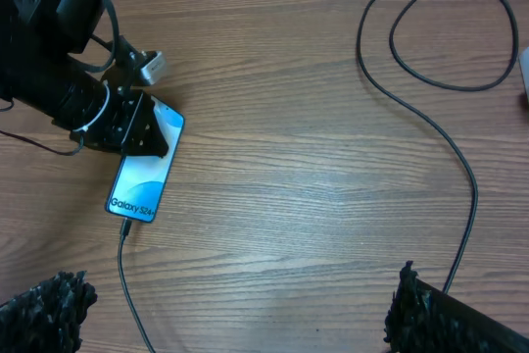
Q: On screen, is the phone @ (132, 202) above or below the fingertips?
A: above
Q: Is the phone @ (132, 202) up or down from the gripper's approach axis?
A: down
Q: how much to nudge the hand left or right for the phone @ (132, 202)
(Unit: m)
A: left by 0.14
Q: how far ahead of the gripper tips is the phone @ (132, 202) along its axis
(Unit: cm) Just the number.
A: 29
